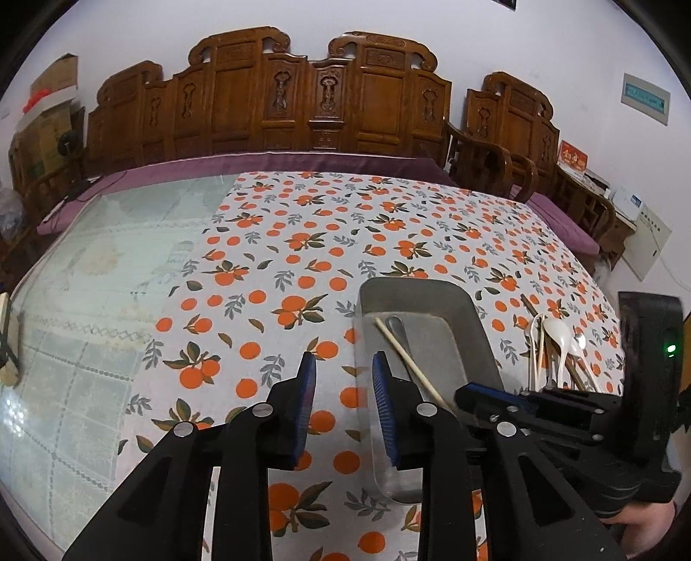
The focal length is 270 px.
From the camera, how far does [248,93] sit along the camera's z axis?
92.4cm

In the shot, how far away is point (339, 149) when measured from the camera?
43.74 inches

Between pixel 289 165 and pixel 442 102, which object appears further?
pixel 442 102

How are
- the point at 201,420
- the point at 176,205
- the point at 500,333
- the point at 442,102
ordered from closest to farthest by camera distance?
the point at 201,420
the point at 500,333
the point at 176,205
the point at 442,102

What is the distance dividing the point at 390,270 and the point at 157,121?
146.0 centimetres

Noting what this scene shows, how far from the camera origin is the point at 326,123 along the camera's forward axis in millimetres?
1045

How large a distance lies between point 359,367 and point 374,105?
1228mm

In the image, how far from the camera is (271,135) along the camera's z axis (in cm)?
104.8

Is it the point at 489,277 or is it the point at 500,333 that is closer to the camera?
the point at 500,333

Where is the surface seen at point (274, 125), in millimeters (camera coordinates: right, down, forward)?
(-331, -782, 1027)

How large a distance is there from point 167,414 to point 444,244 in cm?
45.5

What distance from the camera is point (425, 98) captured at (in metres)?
0.990

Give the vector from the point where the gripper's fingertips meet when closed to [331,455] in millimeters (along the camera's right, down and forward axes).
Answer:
(-11, 100, 61)

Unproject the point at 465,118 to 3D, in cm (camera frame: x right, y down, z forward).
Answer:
(63.0, -91.7, 105.8)

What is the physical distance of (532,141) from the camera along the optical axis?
1067 millimetres

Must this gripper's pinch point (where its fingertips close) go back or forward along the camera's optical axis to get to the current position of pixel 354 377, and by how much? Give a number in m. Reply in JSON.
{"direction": "forward", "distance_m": 0.117}

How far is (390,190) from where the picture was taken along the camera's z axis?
56.3cm

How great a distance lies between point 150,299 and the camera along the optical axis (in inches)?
11.24

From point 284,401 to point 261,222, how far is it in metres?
0.384

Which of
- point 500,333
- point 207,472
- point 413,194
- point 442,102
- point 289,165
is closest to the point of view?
point 207,472

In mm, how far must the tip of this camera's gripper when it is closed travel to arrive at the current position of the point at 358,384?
115

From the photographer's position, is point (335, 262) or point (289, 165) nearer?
point (335, 262)

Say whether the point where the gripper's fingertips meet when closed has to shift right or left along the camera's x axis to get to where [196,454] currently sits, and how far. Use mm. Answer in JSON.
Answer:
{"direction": "left", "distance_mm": 46}

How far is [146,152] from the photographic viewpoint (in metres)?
0.977

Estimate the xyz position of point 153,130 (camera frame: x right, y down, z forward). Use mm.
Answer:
(-1012, -863, 921)

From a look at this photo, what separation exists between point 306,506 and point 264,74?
1.435 m

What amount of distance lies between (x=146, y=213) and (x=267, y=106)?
2.890 feet
